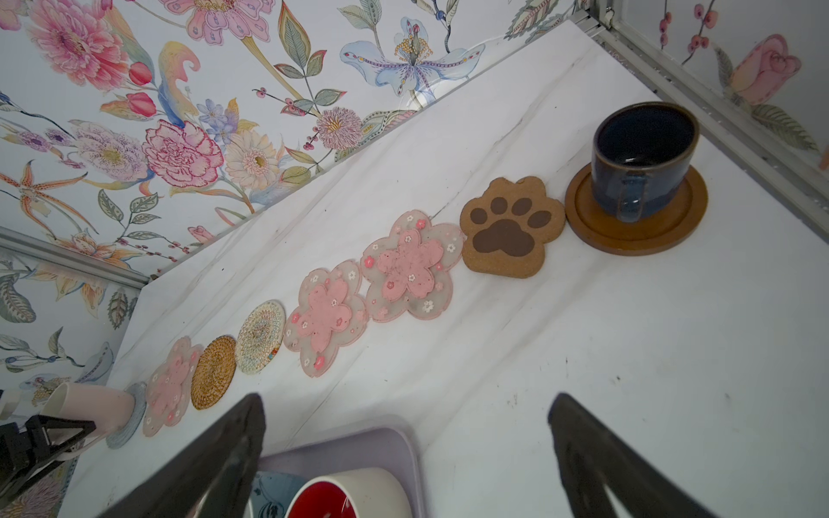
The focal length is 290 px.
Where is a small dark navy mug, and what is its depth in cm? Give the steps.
Position in the image: (641, 179)
Edge pixels: (617, 218), (659, 101)
Size in the image = √((659 - 617)² + (218 - 101)²) = 124 px
Actual size ≈ 9.1 cm
Distance from the camera = focal length × actual size / size in the image = 290 × 9.1 / 124 = 21.3 cm
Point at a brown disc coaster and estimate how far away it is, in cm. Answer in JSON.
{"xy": [637, 238], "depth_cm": 26.3}
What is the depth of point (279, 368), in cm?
42.0
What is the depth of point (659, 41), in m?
0.386
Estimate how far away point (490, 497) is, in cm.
24.4
